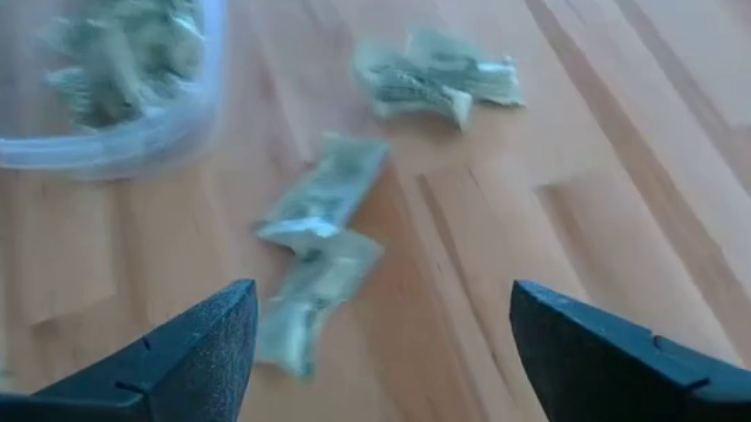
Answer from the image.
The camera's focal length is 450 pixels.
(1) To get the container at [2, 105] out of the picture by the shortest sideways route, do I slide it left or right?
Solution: Left
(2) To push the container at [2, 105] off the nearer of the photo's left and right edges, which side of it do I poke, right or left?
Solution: Right
